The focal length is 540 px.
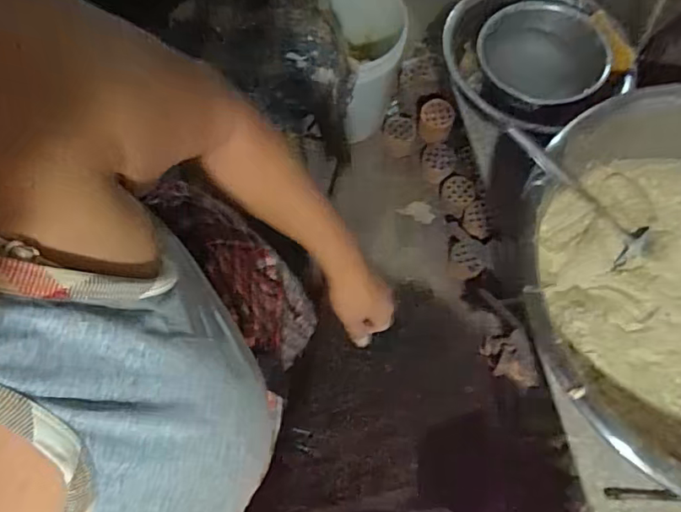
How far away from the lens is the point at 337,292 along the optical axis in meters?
0.544

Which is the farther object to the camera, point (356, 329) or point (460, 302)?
point (460, 302)

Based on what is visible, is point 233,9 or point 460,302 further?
point 460,302

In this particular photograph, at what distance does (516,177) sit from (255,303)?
1164 mm

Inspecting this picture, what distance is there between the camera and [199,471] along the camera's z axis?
0.265 meters

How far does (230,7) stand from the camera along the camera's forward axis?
3.440 feet

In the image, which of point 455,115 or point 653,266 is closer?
point 653,266

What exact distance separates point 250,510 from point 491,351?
2.328 ft

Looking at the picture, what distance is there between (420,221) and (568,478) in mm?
781

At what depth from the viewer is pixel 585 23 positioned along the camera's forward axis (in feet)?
3.094

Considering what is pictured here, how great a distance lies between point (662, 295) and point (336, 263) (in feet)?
1.904

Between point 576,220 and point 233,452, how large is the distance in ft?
2.377

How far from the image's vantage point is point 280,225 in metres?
0.485

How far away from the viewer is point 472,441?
138.8 cm

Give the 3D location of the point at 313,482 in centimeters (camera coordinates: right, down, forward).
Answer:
(-6.7, 56.7, 134.2)

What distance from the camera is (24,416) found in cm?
19.9

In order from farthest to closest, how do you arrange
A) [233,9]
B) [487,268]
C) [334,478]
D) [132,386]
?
[487,268] → [334,478] → [233,9] → [132,386]

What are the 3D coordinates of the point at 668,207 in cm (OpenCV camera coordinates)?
(52.6, -7.8, 86.0)

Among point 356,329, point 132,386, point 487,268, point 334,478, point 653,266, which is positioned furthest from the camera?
point 487,268

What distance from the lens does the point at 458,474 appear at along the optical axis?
135.8cm

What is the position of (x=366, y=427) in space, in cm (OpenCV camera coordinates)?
(7.0, 45.7, 143.3)

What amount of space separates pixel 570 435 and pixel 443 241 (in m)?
0.863

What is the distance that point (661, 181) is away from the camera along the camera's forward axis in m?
0.877
